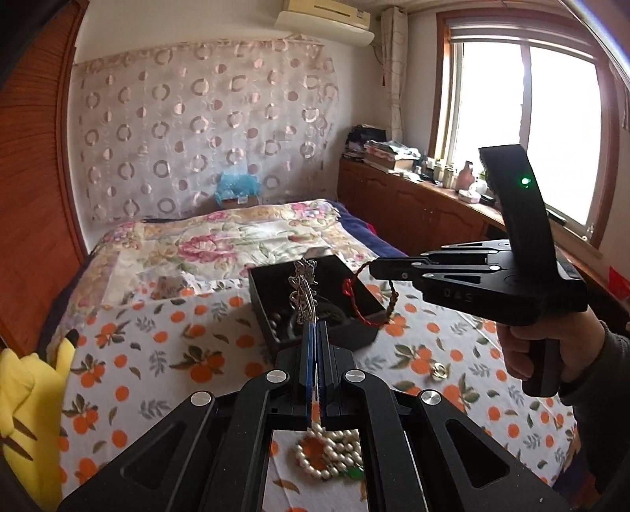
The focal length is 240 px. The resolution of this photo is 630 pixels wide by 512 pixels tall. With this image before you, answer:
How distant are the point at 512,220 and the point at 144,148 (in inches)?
83.97

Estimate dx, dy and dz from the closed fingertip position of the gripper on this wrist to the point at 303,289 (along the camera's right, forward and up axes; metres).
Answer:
(-0.007, 0.029, 0.021)

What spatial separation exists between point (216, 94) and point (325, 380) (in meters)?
2.09

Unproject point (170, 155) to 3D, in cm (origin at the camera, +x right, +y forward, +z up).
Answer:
(-114.2, 151.8, 89.2)

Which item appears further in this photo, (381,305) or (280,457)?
(381,305)

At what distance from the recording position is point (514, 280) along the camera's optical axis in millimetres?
111

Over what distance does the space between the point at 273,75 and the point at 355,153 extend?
103.3 centimetres

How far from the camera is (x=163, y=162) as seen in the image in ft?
4.98

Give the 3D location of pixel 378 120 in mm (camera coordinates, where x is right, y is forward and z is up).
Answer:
(620, 1987, 1438)

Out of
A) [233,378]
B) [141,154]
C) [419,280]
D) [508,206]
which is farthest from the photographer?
[141,154]

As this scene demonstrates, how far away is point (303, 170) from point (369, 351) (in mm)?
2052

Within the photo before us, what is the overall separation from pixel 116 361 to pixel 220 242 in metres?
0.91

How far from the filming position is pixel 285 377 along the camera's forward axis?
0.253ft

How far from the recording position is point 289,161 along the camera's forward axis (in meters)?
1.98

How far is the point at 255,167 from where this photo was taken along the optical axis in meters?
1.92

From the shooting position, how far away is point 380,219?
1.87 meters

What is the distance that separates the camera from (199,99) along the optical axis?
54.44 inches

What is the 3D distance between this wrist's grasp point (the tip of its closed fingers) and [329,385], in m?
0.06

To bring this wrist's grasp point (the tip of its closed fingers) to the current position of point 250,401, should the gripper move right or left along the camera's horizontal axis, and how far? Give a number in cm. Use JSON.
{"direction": "left", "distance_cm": 1.9}

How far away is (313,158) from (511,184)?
2173mm

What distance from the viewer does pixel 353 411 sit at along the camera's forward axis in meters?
0.07

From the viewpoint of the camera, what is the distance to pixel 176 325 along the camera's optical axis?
0.28m

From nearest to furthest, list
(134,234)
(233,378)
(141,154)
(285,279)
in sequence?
(233,378)
(285,279)
(134,234)
(141,154)

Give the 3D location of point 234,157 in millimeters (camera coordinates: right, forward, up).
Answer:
(-669, 1807, 929)

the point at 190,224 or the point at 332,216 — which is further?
the point at 332,216

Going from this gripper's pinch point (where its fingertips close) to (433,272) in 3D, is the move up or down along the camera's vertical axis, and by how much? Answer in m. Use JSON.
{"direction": "up", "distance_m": 0.032}

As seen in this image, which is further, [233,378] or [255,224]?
[255,224]
